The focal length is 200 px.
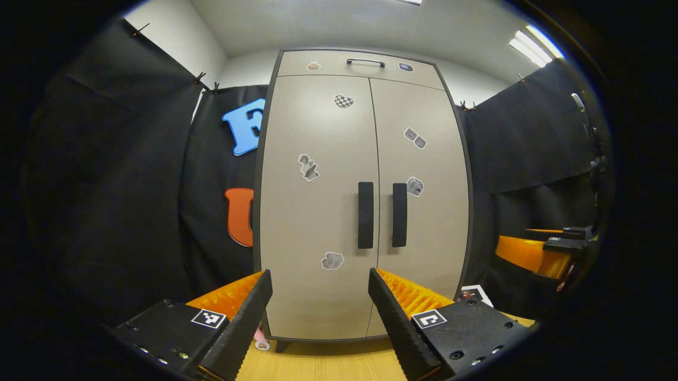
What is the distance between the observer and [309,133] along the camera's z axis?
1.325 ft

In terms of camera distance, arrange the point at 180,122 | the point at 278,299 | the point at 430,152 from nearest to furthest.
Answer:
the point at 278,299, the point at 430,152, the point at 180,122

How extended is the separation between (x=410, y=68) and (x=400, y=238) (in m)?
0.566

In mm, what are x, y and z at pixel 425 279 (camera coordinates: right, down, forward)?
(207, 238, 384)

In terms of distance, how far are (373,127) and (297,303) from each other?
48.2cm

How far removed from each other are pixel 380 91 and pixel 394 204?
328 mm

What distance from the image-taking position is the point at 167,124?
0.570m

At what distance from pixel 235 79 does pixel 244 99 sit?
0.342 m

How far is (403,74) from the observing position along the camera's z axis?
0.461 m

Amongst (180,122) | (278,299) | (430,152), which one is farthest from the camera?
(180,122)

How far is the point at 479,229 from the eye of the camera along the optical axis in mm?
1013

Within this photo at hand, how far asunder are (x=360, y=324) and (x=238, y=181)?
32.39 inches

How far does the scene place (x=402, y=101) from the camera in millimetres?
440

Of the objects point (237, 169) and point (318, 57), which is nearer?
point (318, 57)

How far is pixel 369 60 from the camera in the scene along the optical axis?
0.451 meters

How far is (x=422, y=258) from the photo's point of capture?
389 mm

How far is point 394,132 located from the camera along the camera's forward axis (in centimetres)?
42.2

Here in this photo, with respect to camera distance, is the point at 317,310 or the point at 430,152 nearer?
the point at 317,310

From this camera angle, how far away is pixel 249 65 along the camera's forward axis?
1052mm

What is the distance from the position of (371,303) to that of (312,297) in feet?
0.445

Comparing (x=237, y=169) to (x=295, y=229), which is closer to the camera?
(x=295, y=229)

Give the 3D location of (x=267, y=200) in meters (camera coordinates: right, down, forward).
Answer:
(-0.145, 0.024, 0.377)

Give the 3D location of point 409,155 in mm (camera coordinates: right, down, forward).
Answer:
(161, -89, 416)
